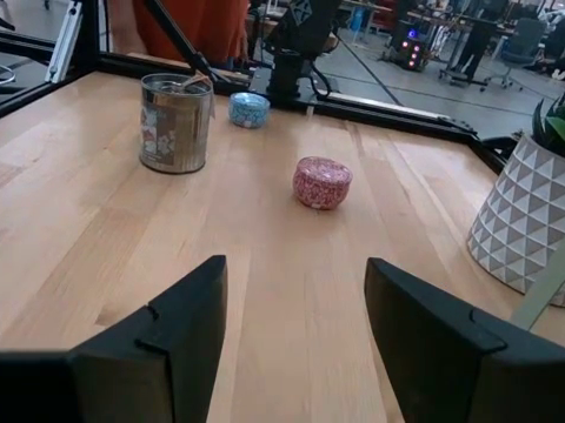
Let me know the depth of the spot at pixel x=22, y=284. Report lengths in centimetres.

roughly 25.4cm

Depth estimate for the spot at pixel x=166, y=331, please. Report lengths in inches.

roughly 2.5in

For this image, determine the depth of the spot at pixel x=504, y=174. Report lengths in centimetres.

roughly 38.5cm

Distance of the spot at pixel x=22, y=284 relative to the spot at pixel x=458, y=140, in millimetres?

roughly 735mm

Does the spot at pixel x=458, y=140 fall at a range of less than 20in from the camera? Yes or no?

no

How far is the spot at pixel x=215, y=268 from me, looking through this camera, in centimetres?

roughly 9.6cm

